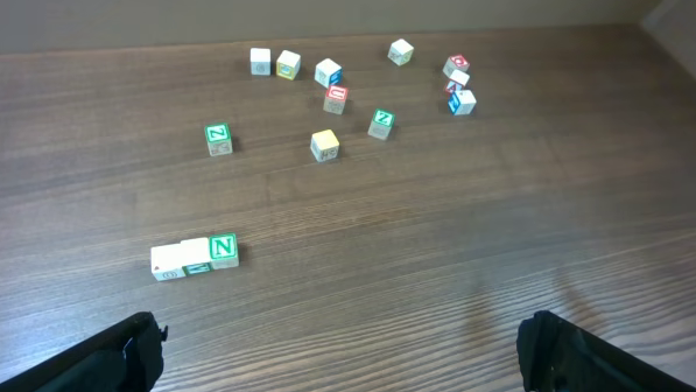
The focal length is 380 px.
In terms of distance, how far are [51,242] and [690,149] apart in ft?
3.338

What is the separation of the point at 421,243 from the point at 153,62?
495mm

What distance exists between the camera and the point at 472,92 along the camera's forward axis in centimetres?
67.5

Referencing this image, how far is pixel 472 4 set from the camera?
0.727 metres

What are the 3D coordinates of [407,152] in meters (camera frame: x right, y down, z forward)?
(0.091, -0.067, 0.580)

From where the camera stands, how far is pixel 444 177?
56.6 cm

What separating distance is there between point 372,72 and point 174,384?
0.538 meters

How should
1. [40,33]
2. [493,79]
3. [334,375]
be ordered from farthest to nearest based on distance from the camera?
[493,79]
[40,33]
[334,375]

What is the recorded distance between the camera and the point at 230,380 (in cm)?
38.5

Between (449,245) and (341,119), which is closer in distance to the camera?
(449,245)

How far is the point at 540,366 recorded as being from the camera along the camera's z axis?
0.296 ft

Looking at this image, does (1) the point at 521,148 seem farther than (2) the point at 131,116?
Yes

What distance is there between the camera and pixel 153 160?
50.2 centimetres

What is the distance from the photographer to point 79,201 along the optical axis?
0.456m

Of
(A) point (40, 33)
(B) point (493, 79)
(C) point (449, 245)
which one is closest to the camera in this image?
(C) point (449, 245)

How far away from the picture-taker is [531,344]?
95 mm

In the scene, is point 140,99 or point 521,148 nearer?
point 140,99

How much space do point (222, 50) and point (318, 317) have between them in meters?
0.463

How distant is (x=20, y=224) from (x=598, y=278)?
28.97 inches

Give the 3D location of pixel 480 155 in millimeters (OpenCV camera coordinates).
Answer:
(210, -64, 601)

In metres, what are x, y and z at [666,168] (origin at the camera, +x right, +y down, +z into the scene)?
(0.557, -0.048, 0.659)

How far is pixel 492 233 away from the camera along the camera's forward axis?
0.529 m

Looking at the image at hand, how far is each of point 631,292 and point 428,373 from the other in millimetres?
322
